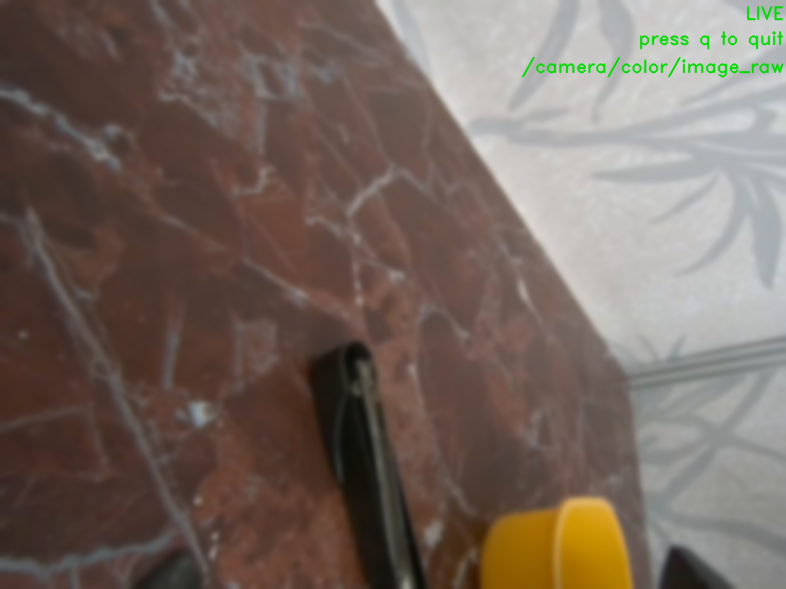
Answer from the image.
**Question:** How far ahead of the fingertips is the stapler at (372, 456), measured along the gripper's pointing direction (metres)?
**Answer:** 0.117

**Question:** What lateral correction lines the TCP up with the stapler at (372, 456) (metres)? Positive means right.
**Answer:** -0.027

